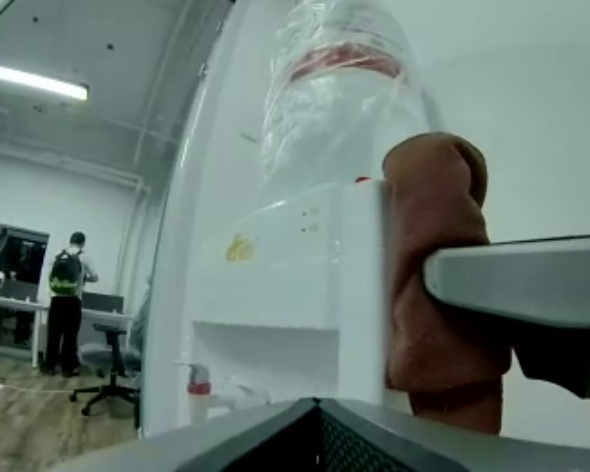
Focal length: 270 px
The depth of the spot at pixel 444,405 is 10.9 cm.
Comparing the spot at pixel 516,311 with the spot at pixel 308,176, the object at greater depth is the spot at pixel 308,176.
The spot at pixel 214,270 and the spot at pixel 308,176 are 14.7 cm apart.
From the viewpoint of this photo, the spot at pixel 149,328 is 68.3 cm away.
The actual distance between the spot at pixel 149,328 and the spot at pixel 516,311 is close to 80.6 cm.
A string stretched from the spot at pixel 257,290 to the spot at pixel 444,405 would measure 15.5 cm.
